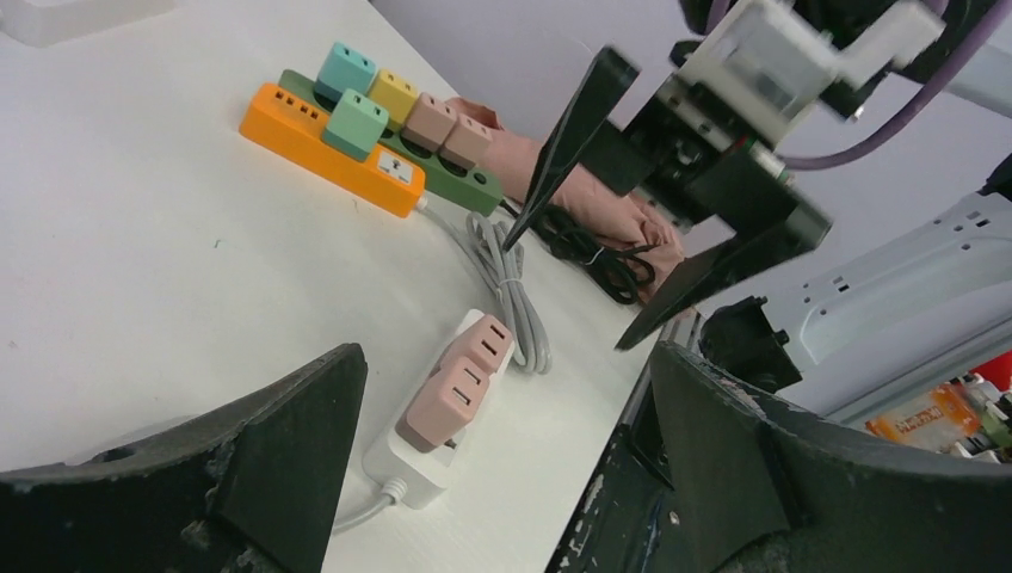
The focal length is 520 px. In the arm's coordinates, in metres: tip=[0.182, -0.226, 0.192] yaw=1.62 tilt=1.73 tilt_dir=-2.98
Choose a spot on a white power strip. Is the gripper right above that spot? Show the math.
White power strip: at (426, 470)
Going straight down, the gripper lands: below the picture
Gap right in the picture ≈ 0.051 m
Gap up in the picture ≈ 0.058 m
Picture right, in the arm's axes = (cos(yaw), sin(yaw)) = (cos(1.62), sin(1.62)) = (-0.049, 0.999)
Picture up, in the arm's axes = (-sin(yaw), cos(yaw)) = (-0.999, -0.049)
Move = gap right * picture right + gap up * picture up = 0.051 * (-0.049, 0.999) + 0.058 * (-0.999, -0.049) = (-0.060, 0.048) m
Goal = tip + move = (0.182, -0.226) + (-0.060, 0.048) = (0.122, -0.178) m
Length of the move = sqrt((-0.060)^2 + 0.048^2) = 0.077 m
Lined up (within 0.02 m)? 0.077 >= 0.02, so no
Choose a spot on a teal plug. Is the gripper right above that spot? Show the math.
Teal plug: at (356, 124)
Going straight down, the gripper lands: below the picture
Gap right in the picture ≈ -0.072 m
Gap up in the picture ≈ 0.311 m
Picture right, in the arm's axes = (cos(yaw), sin(yaw)) = (cos(1.62), sin(1.62)) = (-0.049, 0.999)
Picture up, in the arm's axes = (-sin(yaw), cos(yaw)) = (-0.999, -0.049)
Move = gap right * picture right + gap up * picture up = -0.072 * (-0.049, 0.999) + 0.311 * (-0.999, -0.049) = (-0.307, -0.087) m
Goal = tip + move = (0.182, -0.226) + (-0.307, -0.087) = (-0.125, -0.313) m
Length of the move = sqrt((-0.307)^2 + (-0.087)^2) = 0.319 m
Lined up (within 0.02 m)? 0.319 >= 0.02, so no
